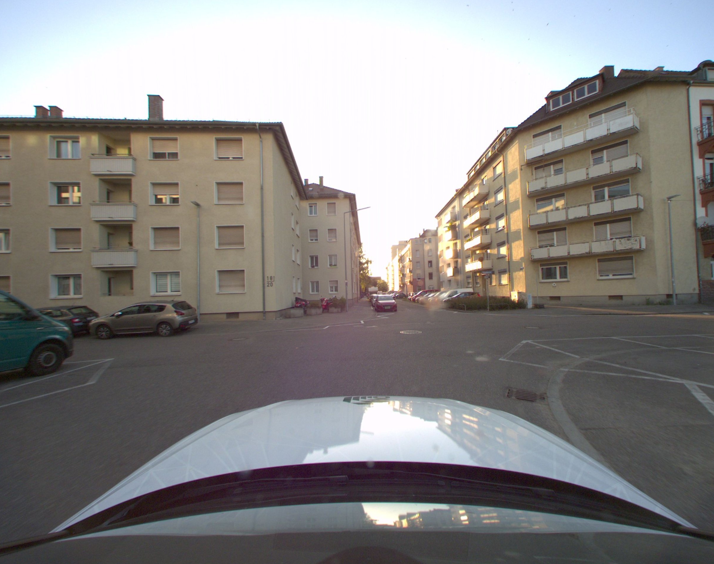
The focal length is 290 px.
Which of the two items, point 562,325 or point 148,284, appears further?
point 148,284

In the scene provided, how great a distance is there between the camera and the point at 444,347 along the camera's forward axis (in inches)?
304

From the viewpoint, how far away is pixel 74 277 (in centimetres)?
1750

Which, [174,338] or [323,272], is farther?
[323,272]

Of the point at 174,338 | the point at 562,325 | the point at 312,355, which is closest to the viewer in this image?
the point at 312,355

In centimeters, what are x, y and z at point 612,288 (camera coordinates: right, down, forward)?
(1914, 49, 2114)

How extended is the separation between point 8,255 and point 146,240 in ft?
26.9

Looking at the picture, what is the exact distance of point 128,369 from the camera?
6.32 metres

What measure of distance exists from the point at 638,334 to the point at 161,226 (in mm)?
23183

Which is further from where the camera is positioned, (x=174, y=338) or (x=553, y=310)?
(x=553, y=310)

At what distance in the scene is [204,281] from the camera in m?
17.8

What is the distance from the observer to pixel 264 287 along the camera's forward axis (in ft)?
58.5

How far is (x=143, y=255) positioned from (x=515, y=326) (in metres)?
20.6

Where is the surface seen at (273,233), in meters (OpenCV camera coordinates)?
(-5.24, -2.99, 18.17)

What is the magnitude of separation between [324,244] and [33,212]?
23188mm

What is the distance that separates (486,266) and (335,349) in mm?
28466

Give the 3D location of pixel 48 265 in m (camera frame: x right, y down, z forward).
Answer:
(-18.37, -0.98, 17.48)

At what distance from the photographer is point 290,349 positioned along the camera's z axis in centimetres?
811

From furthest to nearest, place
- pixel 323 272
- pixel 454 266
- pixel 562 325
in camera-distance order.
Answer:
pixel 454 266
pixel 323 272
pixel 562 325

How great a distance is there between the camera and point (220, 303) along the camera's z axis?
17.8 metres

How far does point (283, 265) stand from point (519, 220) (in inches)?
837

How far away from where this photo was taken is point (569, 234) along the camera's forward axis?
23039 mm

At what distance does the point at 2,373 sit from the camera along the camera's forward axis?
557cm
